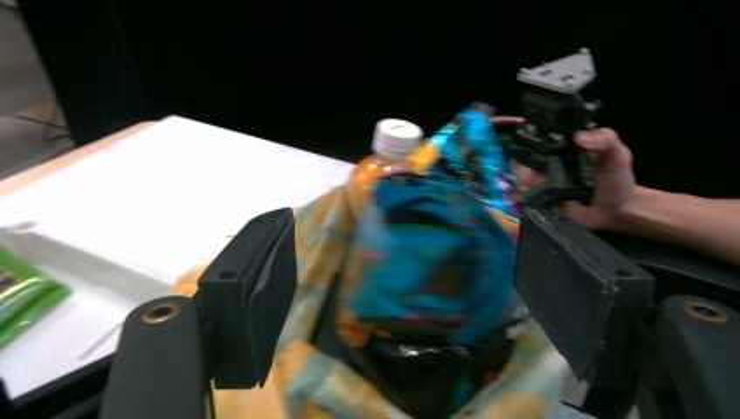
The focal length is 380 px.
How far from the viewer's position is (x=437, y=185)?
0.162 m

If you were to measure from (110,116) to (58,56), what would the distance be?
0.824 feet

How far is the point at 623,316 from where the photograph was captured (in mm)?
66

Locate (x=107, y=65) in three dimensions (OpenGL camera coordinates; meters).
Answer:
(-0.866, 0.475, -1.236)

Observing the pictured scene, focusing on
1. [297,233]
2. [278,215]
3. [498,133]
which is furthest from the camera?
[498,133]

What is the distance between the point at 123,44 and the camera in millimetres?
1225

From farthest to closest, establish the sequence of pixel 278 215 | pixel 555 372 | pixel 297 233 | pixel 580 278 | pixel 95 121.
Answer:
pixel 95 121, pixel 297 233, pixel 555 372, pixel 278 215, pixel 580 278

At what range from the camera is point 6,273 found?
0.277m

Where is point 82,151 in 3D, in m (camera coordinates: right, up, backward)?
(-0.392, 0.080, -0.512)

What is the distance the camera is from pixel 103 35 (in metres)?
1.183

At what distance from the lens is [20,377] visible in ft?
0.808

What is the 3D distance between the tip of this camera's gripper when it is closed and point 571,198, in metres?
0.239

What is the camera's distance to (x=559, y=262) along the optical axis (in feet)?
0.266

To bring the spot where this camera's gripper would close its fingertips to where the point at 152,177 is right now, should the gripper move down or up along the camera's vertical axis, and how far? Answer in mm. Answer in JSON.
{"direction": "up", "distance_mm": 47}

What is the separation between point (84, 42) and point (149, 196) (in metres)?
1.090

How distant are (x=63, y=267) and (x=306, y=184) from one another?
26.4 cm

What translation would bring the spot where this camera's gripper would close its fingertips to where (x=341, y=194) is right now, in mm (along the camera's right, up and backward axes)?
(-32, 19, -179)

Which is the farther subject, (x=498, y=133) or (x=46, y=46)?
(x=46, y=46)

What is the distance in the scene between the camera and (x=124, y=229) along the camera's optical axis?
375 mm

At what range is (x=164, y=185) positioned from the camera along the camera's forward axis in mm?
446

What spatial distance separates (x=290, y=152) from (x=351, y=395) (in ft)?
1.430

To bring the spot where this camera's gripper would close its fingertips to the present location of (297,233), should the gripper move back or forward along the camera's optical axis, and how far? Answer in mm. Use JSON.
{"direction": "forward", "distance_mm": 166}

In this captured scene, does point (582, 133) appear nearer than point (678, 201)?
Yes

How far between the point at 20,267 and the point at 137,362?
1.069 ft

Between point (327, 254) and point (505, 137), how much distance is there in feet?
0.718

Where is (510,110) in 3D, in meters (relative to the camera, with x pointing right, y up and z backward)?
(0.421, 0.298, -1.137)

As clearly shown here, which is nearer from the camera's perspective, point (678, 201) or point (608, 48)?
point (678, 201)
